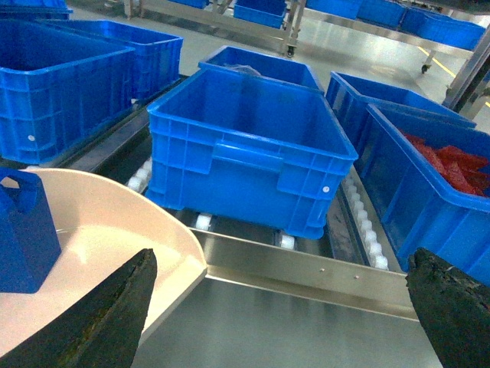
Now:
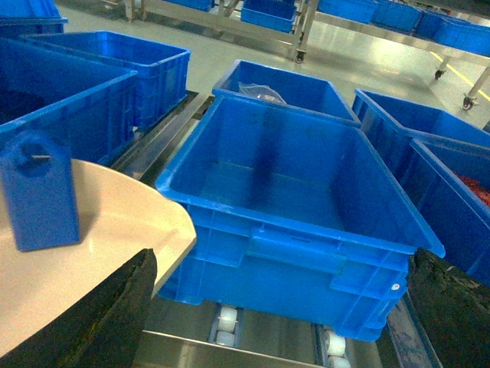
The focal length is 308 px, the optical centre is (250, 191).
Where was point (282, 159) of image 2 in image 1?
[259, 123]
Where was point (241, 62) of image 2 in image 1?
[228, 47]
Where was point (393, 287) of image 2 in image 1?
[324, 189]
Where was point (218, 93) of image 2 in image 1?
[203, 65]
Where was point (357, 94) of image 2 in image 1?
[332, 76]
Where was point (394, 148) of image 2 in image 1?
[355, 114]
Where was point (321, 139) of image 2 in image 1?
[291, 105]
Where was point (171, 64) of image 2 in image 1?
[165, 47]
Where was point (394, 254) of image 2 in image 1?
[321, 158]
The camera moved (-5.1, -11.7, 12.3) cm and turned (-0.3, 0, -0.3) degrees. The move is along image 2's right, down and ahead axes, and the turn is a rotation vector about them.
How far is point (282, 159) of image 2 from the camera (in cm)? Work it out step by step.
In image 1: (259, 123)
Lens distortion: small
Corrected for the turn = (259, 123) rotated by (0.3, 0, 0.3) degrees = (259, 121)
Parallax in y = 121 - 159 = -38 px
Pixels from centre = 121 - 191 = -70 px
Depth = (focal length * move down - pixels from centre * move ahead) / parallax = (308 * (-11.7) - (-70) * 12.3) / (-38) = (-3603.6 - (-861)) / (-38) = -2742.6 / (-38) = 72.2 cm
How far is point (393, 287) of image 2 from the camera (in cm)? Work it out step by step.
In image 1: (324, 189)
Lens distortion: small
Corrected for the turn = (324, 189) rotated by (0.3, 0, 0.3) degrees = (324, 188)
Parallax in y = 188 - 287 = -99 px
Pixels from centre = 188 - 191 = -3 px
Depth = (focal length * move down - pixels from centre * move ahead) / parallax = (308 * (-11.7) - (-3) * 12.3) / (-99) = (-3603.6 - (-36.9)) / (-99) = -3566.7 / (-99) = 36.0 cm
